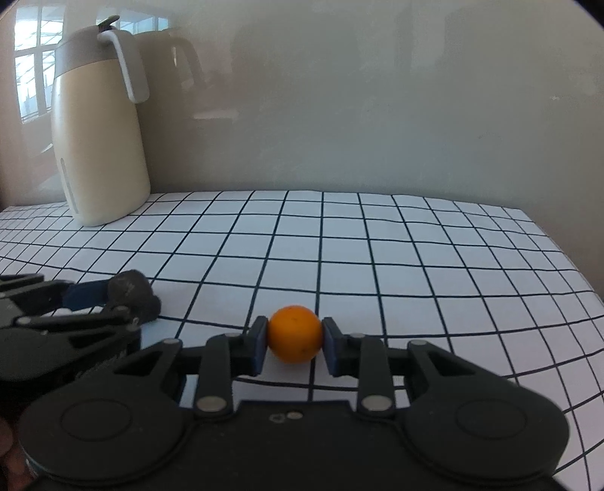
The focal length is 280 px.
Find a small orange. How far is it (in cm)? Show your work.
Pixel: (294, 328)
Endpoints: (295, 305), (295, 362)
Size in the image = 362 - 305 = 57 px
Real size ≈ 2.8 cm
Distance from the camera = focal length · real size / size in the image = 280 · 2.8 / 57 = 13.8 cm
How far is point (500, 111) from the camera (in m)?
0.29
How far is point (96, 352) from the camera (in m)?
0.09
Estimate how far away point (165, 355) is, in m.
0.08
